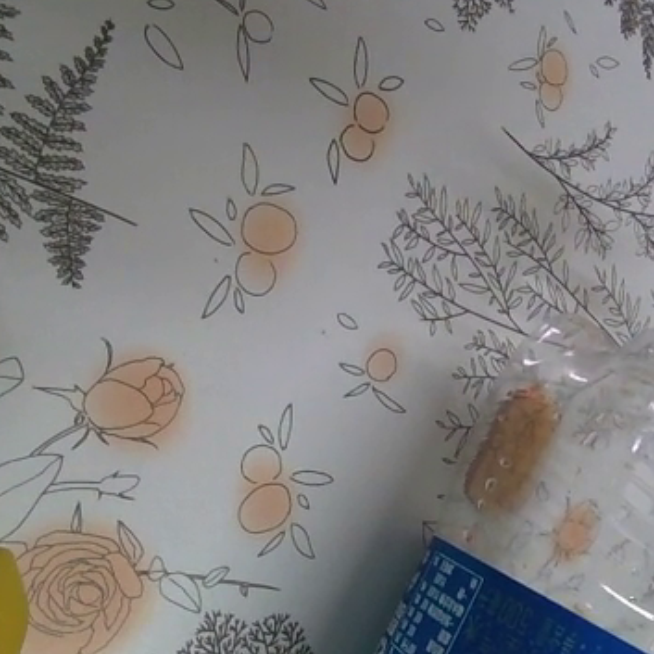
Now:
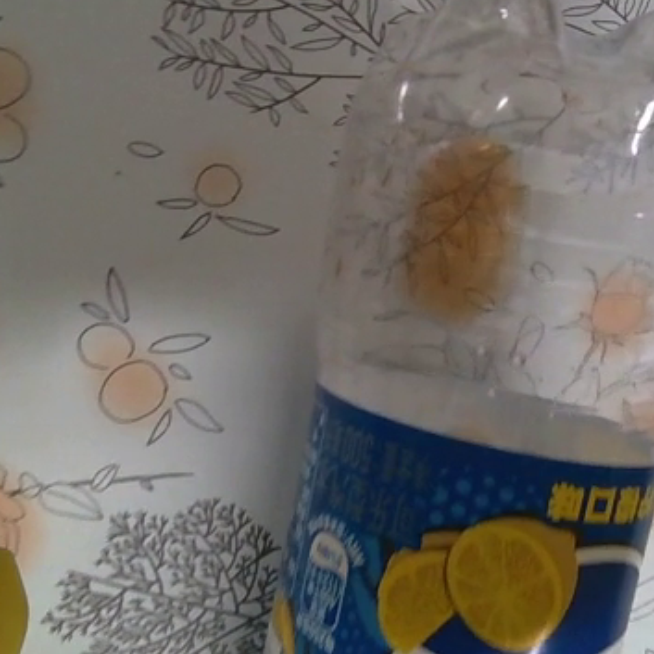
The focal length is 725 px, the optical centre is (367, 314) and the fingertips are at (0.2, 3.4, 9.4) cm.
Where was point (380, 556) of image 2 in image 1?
out of view
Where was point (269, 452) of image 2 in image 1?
[337, 584]
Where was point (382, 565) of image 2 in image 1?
out of view
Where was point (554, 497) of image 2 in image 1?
out of view
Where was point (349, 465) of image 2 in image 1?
[505, 626]
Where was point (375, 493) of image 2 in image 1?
[526, 652]
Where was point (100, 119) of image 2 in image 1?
[328, 288]
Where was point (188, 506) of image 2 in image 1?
[265, 617]
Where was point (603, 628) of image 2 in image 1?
out of view
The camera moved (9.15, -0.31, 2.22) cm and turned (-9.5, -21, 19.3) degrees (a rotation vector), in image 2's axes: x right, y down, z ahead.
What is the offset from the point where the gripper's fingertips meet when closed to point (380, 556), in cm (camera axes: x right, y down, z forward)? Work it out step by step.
Match in image 1: out of view, so can't triangulate
Depth by eye ≈ 9.6 cm
Right of the camera = (x - centre x) * depth / focal length = (380 - 367) * 9.6 / 725 = 0.2 cm
Down from the camera = (y - centre y) * depth / focal length = (556 - 314) * 9.6 / 725 = 3.2 cm
Offset = (right, down, depth) - fingertips = (0.2, 3.2, 9.6) - (0.2, 3.4, 9.4) = (0.0, -0.2, 0.2) cm
Would closing now pinch that exact spot? yes
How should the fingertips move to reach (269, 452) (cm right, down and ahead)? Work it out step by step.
Match in image 1: (337, 584)
Lens distortion: small
Without the rotation = (337, 584) rotated by (9.5, 21, -19.3) degrees = (678, 418)
Disparity in x = 678 - 269 = 409 px
Pixels from centre = 678 - 367 = 311 px
Depth = (focal length * move right - pixels from centre * move ahead) / disparity = (725 * 9.15 - 311 * 2.22) / 409 = (6633.75 - 690.42) / 409 = 5943.33 / 409 = 14.5 cm
Right of the camera = (x - centre x) * depth / focal length = (269 - 367) * 14.5 / 725 = -2.0 cm
Down from the camera = (y - centre y) * depth / focal length = (452 - 314) * 14.5 / 725 = 2.8 cm
Offset = (right, down, depth) - fingertips = (-2.0, 2.8, 14.5) - (0.2, 3.4, 9.4) = (-2.2, -0.6, 5.1) cm
Would closing now pinch that exact spot? no
